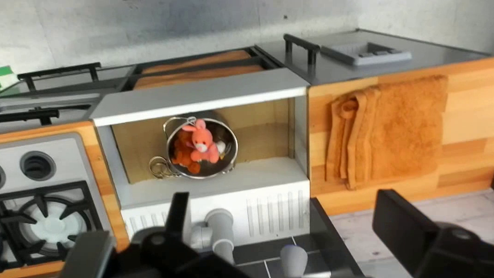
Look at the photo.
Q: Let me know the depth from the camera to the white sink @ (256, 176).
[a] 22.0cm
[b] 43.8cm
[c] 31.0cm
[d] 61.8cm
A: d
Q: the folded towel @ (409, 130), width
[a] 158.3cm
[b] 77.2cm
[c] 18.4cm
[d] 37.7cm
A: c
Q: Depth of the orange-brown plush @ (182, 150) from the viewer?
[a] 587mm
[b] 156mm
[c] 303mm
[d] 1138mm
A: a
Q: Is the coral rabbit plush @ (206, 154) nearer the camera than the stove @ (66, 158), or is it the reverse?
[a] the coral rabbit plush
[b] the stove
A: b
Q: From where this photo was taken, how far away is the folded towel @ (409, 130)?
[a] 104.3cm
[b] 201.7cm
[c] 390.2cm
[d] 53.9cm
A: d
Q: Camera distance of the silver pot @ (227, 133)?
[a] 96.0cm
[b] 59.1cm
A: b
